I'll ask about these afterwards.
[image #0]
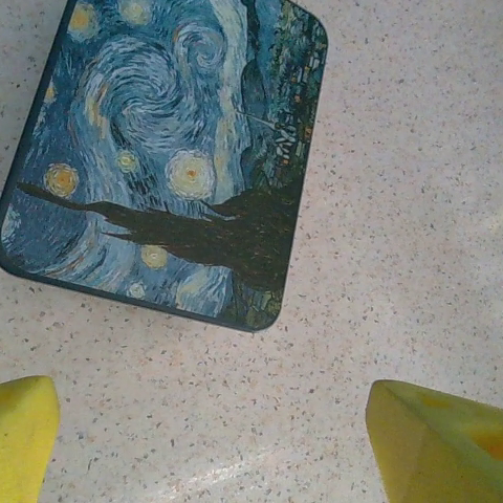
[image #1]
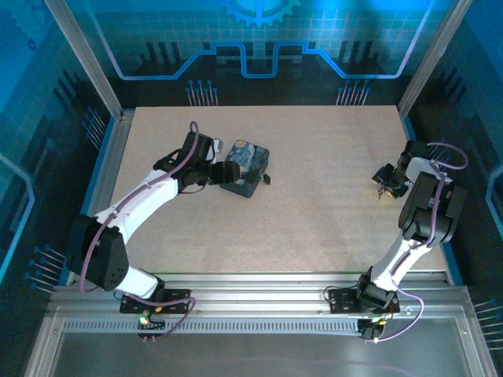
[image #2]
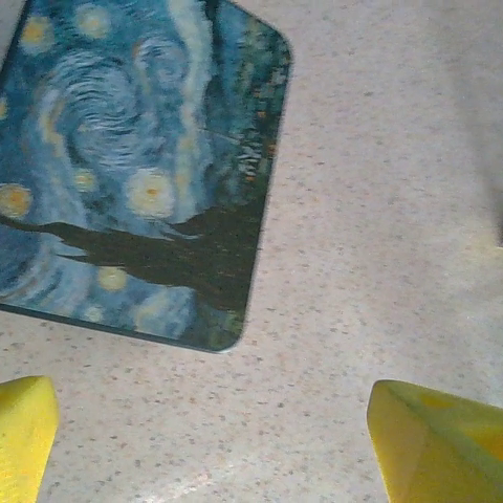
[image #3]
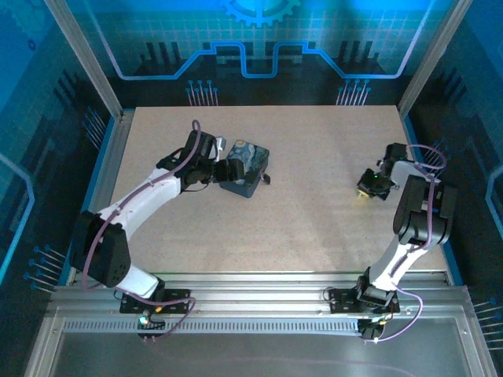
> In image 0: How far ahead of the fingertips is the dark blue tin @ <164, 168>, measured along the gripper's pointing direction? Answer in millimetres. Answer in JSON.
{"answer_mm": 105}
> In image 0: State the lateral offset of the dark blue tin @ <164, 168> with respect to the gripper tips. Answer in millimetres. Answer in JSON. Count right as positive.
{"right_mm": -21}
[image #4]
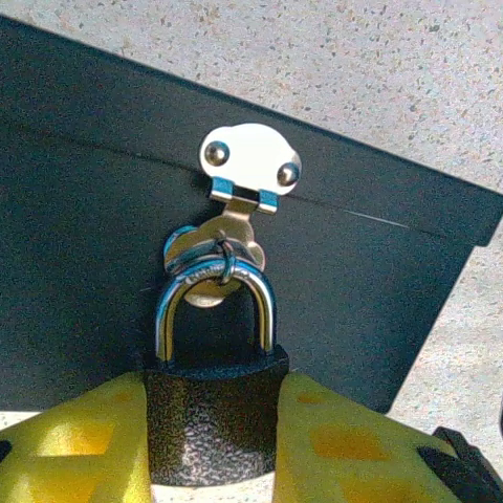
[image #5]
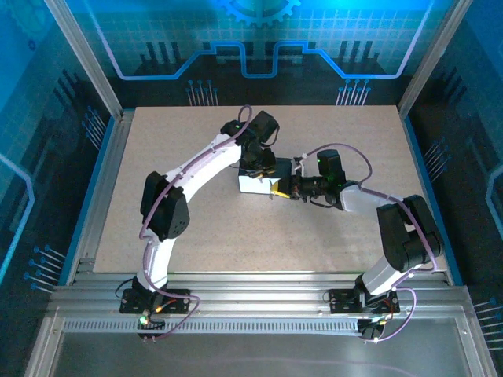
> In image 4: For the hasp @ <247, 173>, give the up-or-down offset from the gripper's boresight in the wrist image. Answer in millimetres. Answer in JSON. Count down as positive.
{"down_mm": -49}
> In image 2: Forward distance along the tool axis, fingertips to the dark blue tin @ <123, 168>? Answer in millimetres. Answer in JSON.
{"answer_mm": 101}
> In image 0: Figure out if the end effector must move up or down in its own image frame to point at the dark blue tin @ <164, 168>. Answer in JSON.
{"answer": "up"}
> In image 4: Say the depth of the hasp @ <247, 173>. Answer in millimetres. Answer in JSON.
{"answer_mm": 84}
